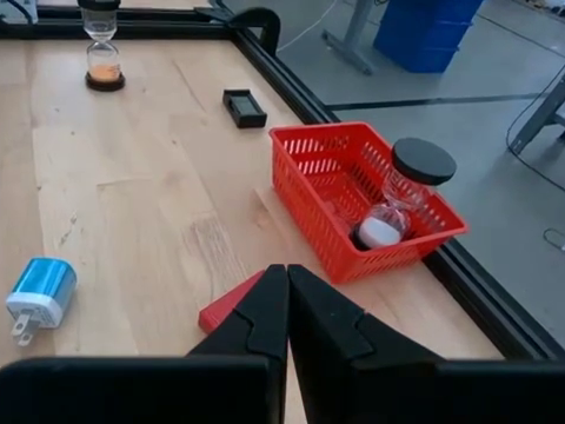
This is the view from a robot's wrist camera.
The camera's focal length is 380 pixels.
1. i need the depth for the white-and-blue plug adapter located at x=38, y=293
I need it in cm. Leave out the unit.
23
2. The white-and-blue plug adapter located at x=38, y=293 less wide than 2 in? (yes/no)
Yes
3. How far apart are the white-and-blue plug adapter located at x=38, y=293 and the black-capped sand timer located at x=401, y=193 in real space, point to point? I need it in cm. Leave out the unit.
26
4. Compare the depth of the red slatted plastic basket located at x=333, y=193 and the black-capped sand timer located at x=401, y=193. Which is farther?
red slatted plastic basket
